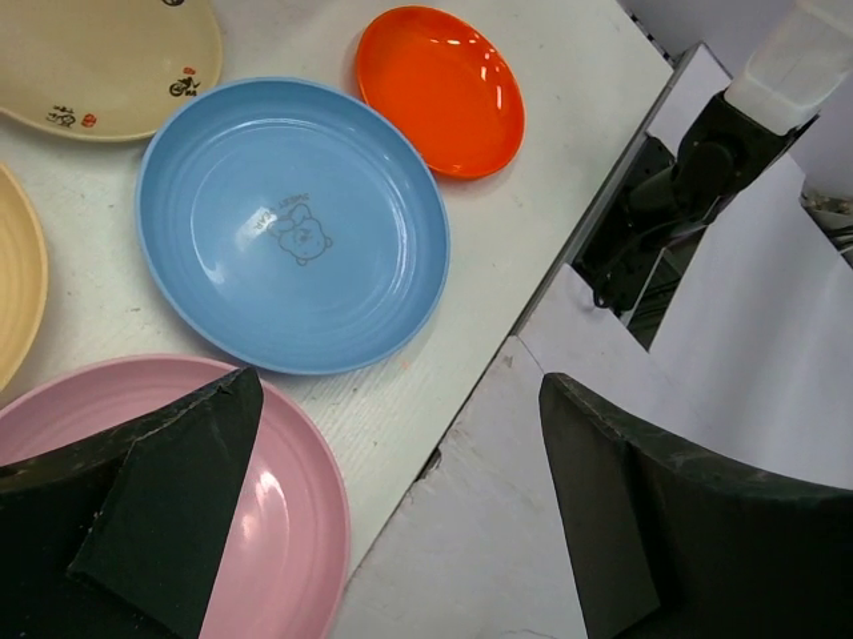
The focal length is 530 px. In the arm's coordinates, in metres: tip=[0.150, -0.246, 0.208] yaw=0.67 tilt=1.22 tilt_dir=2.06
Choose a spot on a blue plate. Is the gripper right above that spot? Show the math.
Blue plate: at (291, 218)
Where the gripper would land: (267, 434)
Error right in the image ~ 0.004 m
Error up in the image ~ 0.141 m
Image right, in the arm's axes = (cos(yaw), sin(yaw)) = (cos(0.67), sin(0.67)) = (0.784, 0.621)
Image up, in the arm's axes = (-sin(yaw), cos(yaw)) = (-0.621, 0.784)
Move = error right * image right + error up * image up = 0.004 * (0.784, 0.621) + 0.141 * (-0.621, 0.784) = (-0.084, 0.113) m
Goal = tip + move = (0.150, -0.246) + (-0.084, 0.113) = (0.066, -0.133) m
Length of the move = sqrt((-0.084)**2 + 0.113**2) = 0.141 m
Lined up (within 0.02 m)? 0.141 >= 0.02, so no
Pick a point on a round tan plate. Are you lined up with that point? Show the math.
Round tan plate: at (21, 240)
Where the gripper would land: (267, 434)
Error right in the image ~ -0.137 m
Error up in the image ~ 0.092 m
Image right, in the arm's axes = (cos(yaw), sin(yaw)) = (cos(0.67), sin(0.67)) = (0.784, 0.621)
Image up, in the arm's axes = (-sin(yaw), cos(yaw)) = (-0.621, 0.784)
Move = error right * image right + error up * image up = -0.137 * (0.784, 0.621) + 0.092 * (-0.621, 0.784) = (-0.165, -0.013) m
Goal = tip + move = (0.150, -0.246) + (-0.165, -0.013) = (-0.015, -0.259) m
Length of the move = sqrt((-0.165)**2 + (-0.013)**2) = 0.166 m
Lined up (within 0.02 m)? 0.166 >= 0.02, so no
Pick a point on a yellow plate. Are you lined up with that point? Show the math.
Yellow plate: at (93, 69)
Where the gripper would land: (267, 434)
Error right in the image ~ -0.124 m
Error up in the image ~ 0.211 m
Image right, in the arm's axes = (cos(yaw), sin(yaw)) = (cos(0.67), sin(0.67)) = (0.784, 0.621)
Image up, in the arm's axes = (-sin(yaw), cos(yaw)) = (-0.621, 0.784)
Move = error right * image right + error up * image up = -0.124 * (0.784, 0.621) + 0.211 * (-0.621, 0.784) = (-0.228, 0.088) m
Goal = tip + move = (0.150, -0.246) + (-0.228, 0.088) = (-0.078, -0.158) m
Length of the move = sqrt((-0.228)**2 + 0.088**2) = 0.244 m
Lined up (within 0.02 m)? 0.244 >= 0.02, so no
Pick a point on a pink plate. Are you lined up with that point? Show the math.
Pink plate: at (285, 559)
Where the gripper would land: (267, 434)
Error right in the image ~ 0.018 m
Error up in the image ~ -0.071 m
Image right, in the arm's axes = (cos(yaw), sin(yaw)) = (cos(0.67), sin(0.67)) = (0.784, 0.621)
Image up, in the arm's axes = (-sin(yaw), cos(yaw)) = (-0.621, 0.784)
Move = error right * image right + error up * image up = 0.018 * (0.784, 0.621) + (-0.071) * (-0.621, 0.784) = (0.058, -0.044) m
Goal = tip + move = (0.150, -0.246) + (0.058, -0.044) = (0.208, -0.290) m
Length of the move = sqrt(0.058**2 + (-0.044)**2) = 0.073 m
Lined up (within 0.02 m)? 0.073 >= 0.02, so no
